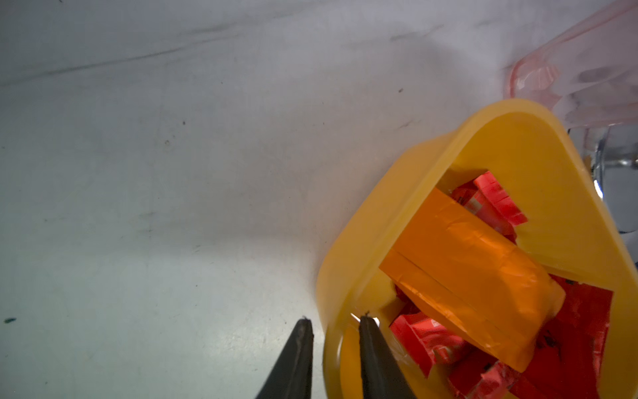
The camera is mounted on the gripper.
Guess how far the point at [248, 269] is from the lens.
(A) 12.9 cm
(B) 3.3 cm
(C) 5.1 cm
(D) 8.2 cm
A
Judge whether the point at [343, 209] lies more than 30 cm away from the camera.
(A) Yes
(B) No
B
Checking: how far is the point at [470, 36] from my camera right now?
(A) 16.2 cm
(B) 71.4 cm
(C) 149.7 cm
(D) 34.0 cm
A
